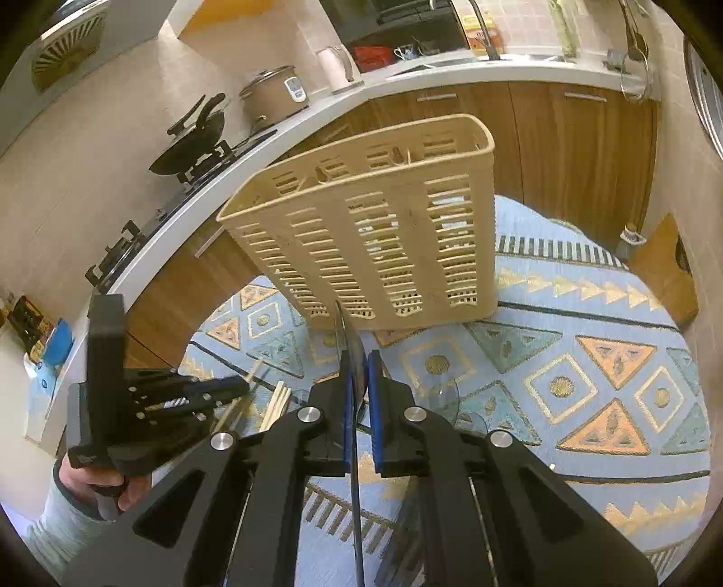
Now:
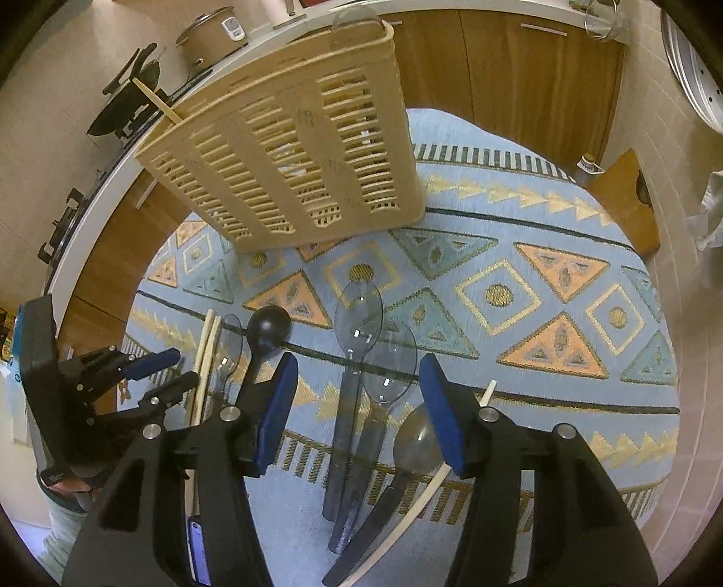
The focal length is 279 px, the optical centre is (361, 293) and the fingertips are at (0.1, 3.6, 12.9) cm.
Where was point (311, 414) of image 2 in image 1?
[376, 493]
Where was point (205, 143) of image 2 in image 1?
[302, 224]
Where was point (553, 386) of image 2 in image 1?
[603, 466]
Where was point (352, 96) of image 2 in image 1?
[454, 201]
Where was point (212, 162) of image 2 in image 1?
[305, 243]
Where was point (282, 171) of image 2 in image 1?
[375, 263]
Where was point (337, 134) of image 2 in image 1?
[435, 234]
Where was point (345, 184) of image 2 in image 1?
[432, 279]
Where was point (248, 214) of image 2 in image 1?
[330, 296]
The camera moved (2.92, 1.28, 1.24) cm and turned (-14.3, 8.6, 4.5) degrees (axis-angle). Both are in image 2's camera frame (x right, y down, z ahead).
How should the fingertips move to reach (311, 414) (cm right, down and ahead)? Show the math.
Same point in image 1: (376, 493)
Lens distortion: too large to triangulate
Depth ~ 17.7 cm
Right of the camera ~ -3.4 cm
Down from the camera ~ 8.3 cm
Offset = (right, down, depth) - fingertips = (-3.4, 8.3, 17.7) - (0.1, 3.6, 12.9) = (-3.5, 4.7, 4.8) cm
If I closed now, would that point be between the fingertips? no
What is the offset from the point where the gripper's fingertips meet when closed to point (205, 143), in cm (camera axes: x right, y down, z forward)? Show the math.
Same point in image 1: (302, 224)
Lens distortion: too large to triangulate
Depth ~ 13.0 cm
Right of the camera ~ -9.3 cm
Down from the camera ~ -9.0 cm
Offset = (right, down, depth) - fingertips = (-9.3, -9.0, 13.0) - (0.1, 3.6, 12.9) = (-9.4, -12.6, 0.1) cm
If I closed now, would that point be between the fingertips? no
